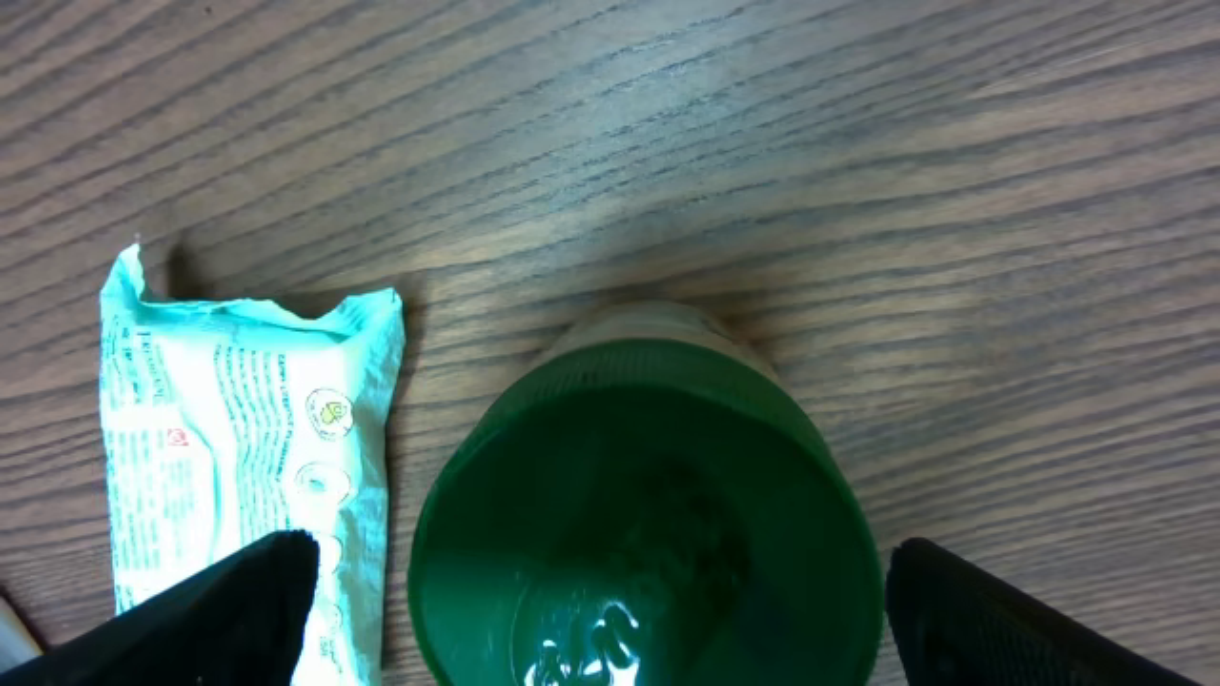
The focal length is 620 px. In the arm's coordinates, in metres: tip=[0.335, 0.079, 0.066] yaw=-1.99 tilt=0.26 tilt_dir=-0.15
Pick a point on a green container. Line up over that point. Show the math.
Green container: at (649, 515)
Where the gripper would land: (603, 567)
Offset right in the image ~ 0.007 m
Offset up in the image ~ 0.016 m
Image right, in the arm's axes = (cos(yaw), sin(yaw)) = (cos(-1.99), sin(-1.99)) = (-0.407, -0.913)
Image up, in the arm's axes = (-sin(yaw), cos(yaw)) = (0.913, -0.407)
Move = offset right * image right + offset up * image up = 0.007 * (-0.407, -0.913) + 0.016 * (0.913, -0.407) = (0.012, -0.013) m
New position = tip + move = (0.335, 0.079) + (0.012, -0.013) = (0.347, 0.066) m
Length of the move = sqrt(0.012**2 + (-0.013)**2) = 0.018 m
Lined up before moving (within 0.02 m)? 0.018 < 0.02, so yes
